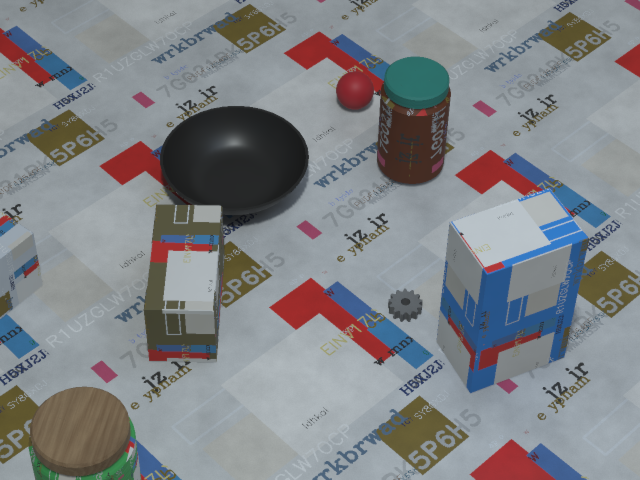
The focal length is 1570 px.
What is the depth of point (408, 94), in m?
1.489
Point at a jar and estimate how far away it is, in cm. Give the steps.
Pixel: (83, 437)
Opposite edges: (30, 433), (134, 433)
Span in pixels = 134 − 30 = 104 px
True span ≈ 7.8 cm
Depth = focal length × true span / span in pixels = 1570 × 7.8 / 104 = 117.8 cm
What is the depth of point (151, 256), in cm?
140.6
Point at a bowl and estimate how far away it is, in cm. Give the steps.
Pixel: (234, 159)
Opposite edges: (160, 160), (308, 160)
Span in pixels = 308 − 160 = 148 px
True span ≈ 14.6 cm
Depth = focal length × true span / span in pixels = 1570 × 14.6 / 148 = 154.9 cm
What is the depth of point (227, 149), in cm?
159.6
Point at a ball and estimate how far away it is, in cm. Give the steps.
Pixel: (355, 90)
Opposite edges: (341, 77), (367, 103)
Span in pixels = √((367 − 341)² + (103 − 77)²) = 37 px
True span ≈ 3.8 cm
Depth = focal length × true span / span in pixels = 1570 × 3.8 / 37 = 161.2 cm
